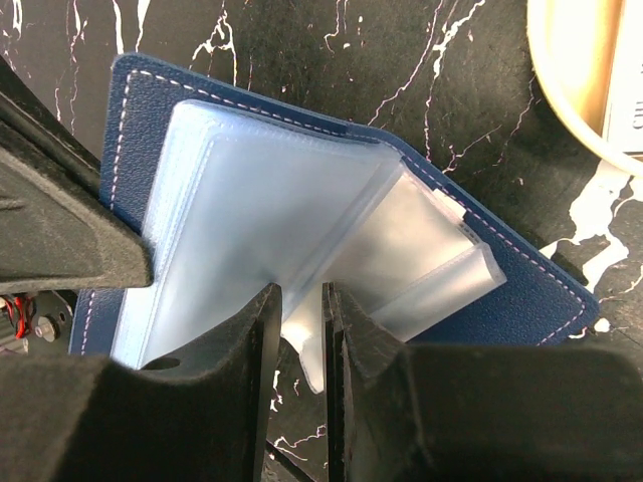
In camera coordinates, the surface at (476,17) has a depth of five inches.
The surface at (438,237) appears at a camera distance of five inches.
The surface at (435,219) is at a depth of five inches.
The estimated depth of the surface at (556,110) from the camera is three inches.
